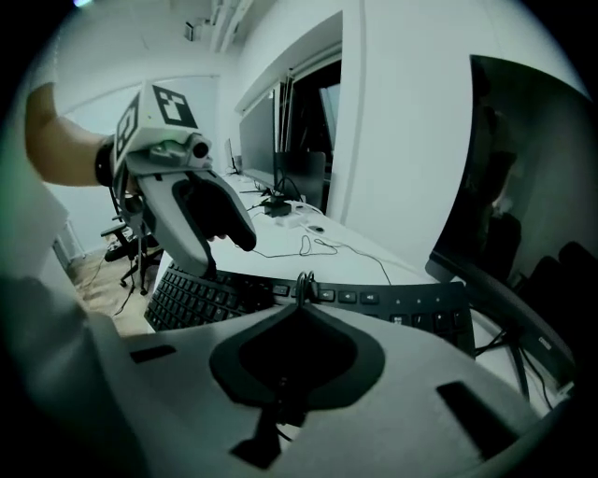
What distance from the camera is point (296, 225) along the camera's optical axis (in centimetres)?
50.9

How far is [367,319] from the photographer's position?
7.0 centimetres

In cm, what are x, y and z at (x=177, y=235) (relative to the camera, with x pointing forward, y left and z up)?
(7.8, 8.5, -0.1)

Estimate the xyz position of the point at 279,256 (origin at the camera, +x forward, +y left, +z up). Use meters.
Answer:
(0.359, 0.055, -0.056)

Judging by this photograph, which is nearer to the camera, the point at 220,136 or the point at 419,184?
the point at 419,184

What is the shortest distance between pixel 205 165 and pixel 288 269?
0.258m

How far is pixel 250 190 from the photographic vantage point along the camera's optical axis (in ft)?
2.879

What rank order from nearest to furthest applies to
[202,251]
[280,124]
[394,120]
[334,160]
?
[202,251], [394,120], [334,160], [280,124]

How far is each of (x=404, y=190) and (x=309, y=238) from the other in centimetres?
34.7

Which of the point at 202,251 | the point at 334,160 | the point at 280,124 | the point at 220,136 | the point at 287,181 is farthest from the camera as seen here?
the point at 220,136

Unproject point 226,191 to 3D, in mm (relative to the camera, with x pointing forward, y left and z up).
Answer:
(155, 90, 52)

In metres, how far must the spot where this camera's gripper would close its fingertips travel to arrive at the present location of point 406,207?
0.474

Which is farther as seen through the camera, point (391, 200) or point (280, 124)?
point (280, 124)

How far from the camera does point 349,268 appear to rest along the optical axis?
1.095ft

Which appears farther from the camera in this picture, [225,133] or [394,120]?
[225,133]

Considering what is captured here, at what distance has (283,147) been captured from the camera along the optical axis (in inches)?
46.17

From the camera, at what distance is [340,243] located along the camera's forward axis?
0.427 meters

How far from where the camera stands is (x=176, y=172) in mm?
103

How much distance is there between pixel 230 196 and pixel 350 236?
407 millimetres

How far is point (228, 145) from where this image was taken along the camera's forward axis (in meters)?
1.416

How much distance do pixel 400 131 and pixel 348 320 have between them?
536 millimetres

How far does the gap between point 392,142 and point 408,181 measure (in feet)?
0.458

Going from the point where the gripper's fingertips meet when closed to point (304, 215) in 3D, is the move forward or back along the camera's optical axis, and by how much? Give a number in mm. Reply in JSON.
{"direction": "forward", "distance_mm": 423}

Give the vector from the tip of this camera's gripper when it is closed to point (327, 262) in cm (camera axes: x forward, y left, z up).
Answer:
(24.2, -7.4, -1.8)

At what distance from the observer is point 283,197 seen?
606mm

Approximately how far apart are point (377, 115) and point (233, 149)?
2381mm

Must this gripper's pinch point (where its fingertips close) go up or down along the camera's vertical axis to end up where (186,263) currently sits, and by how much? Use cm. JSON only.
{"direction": "up", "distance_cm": 3.2}
